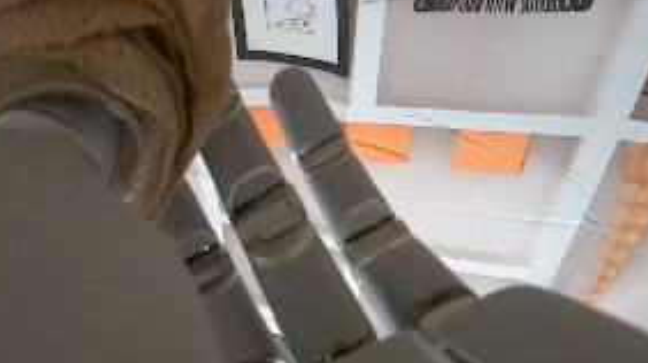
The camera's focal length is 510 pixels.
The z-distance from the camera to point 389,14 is forty-six centimetres.
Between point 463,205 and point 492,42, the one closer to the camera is point 492,42.
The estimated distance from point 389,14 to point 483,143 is fourteen centimetres.
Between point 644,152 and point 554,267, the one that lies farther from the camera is point 554,267.
